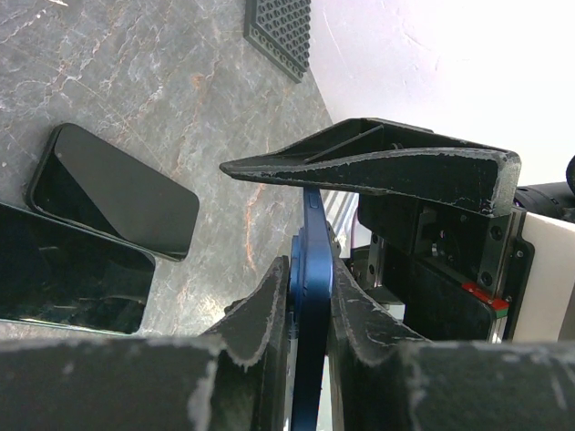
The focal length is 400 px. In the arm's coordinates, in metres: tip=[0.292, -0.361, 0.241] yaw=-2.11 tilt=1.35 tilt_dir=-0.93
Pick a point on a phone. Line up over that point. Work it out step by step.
Phone: at (96, 189)
Where the gripper would land: (26, 284)
Error right in the picture ≈ 0.036 m
Error up in the picture ≈ 0.075 m
Picture right, in the arm's axes = (cos(yaw), sin(yaw)) = (cos(-2.11), sin(-2.11)) = (-0.513, -0.858)
Picture up, in the arm's axes = (-sin(yaw), cos(yaw)) = (0.858, -0.513)
Move = error right * picture right + error up * picture up = 0.036 * (-0.513, -0.858) + 0.075 * (0.858, -0.513) = (0.046, -0.069) m
New position = tip + move = (0.292, -0.361) + (0.046, -0.069) = (0.338, -0.430) m
Length of the move = sqrt(0.046^2 + (-0.069)^2) = 0.083 m
Lined up before the move (within 0.02 m)? 0.083 >= 0.02, so no
